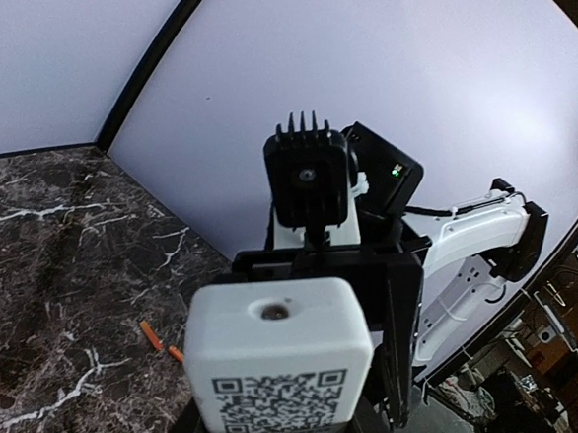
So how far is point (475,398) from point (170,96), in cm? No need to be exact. Just about 384 cm.
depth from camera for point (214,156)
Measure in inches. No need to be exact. It's about 28 in away.
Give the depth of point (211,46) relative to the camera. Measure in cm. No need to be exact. Around 67 cm.
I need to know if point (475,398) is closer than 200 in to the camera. Yes
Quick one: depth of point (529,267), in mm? Roughly 389 mm from the viewpoint.
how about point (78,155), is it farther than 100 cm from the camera No
